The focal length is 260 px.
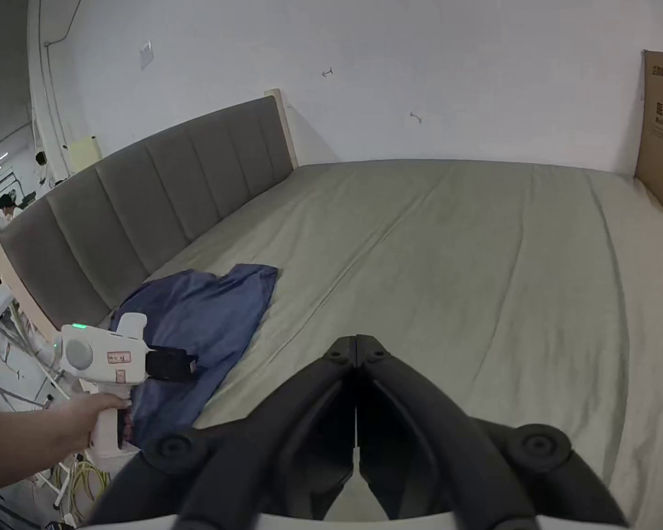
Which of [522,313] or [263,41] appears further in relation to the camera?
[263,41]

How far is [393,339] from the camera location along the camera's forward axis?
1.165 feet

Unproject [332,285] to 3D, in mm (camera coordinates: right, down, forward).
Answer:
(1, 37, 477)

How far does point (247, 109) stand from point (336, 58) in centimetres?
40.5

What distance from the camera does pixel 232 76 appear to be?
1032 millimetres

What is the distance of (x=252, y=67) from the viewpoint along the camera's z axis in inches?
37.84

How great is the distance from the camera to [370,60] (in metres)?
0.758

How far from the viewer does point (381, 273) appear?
46.9cm

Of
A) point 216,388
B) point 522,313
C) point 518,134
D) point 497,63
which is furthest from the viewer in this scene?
point 518,134

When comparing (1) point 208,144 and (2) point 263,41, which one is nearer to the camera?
(1) point 208,144

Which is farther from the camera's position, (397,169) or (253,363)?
(397,169)

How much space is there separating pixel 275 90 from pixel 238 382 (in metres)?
1.143

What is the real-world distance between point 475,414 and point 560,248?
1.221ft

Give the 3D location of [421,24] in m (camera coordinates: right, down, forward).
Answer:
(0.291, -0.801, 0.588)

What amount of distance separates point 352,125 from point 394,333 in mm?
901

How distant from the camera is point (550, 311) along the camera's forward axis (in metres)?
0.299

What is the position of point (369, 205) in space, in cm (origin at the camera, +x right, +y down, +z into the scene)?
(10.3, -16.1, 69.4)

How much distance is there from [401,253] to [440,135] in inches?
24.61

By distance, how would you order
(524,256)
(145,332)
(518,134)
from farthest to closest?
1. (518,134)
2. (145,332)
3. (524,256)

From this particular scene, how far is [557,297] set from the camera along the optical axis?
31.1 centimetres

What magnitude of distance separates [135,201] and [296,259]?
496 mm

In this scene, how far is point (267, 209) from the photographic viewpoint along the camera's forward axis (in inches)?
32.71

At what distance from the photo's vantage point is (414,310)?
15.16 inches
